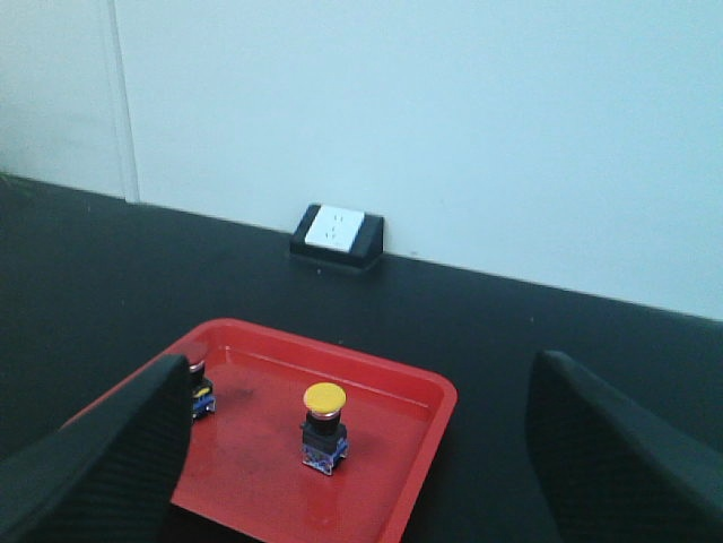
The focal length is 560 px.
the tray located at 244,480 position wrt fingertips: 10.3 centimetres left; 30.5 centimetres down; 30.3 centimetres forward
